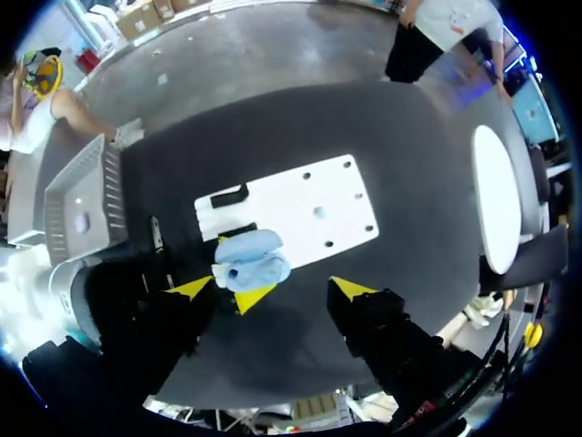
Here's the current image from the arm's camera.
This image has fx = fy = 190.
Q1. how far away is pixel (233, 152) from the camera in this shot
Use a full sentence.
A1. The camera is separated from pixel (233, 152) by 0.332 m.

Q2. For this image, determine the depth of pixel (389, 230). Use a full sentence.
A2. The range from the camera to pixel (389, 230) is 0.322 m.

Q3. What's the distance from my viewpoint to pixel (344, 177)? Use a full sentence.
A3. Pixel (344, 177) has a depth from the camera of 0.326 m.

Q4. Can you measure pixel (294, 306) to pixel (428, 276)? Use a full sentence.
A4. Measured point to point, pixel (294, 306) and pixel (428, 276) are 0.302 m apart.

